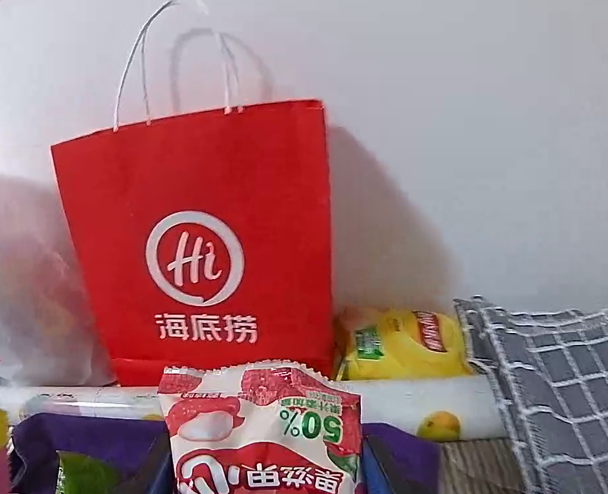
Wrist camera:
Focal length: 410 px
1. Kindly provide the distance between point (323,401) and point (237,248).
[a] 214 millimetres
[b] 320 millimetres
a
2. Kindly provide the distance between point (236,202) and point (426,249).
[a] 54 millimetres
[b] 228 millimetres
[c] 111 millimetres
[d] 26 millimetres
b
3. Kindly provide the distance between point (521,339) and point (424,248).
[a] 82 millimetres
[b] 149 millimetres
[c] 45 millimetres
b
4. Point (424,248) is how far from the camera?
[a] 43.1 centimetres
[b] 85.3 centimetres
a
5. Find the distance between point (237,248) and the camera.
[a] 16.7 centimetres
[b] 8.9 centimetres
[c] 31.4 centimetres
c
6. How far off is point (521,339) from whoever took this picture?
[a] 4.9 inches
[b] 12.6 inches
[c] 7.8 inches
b
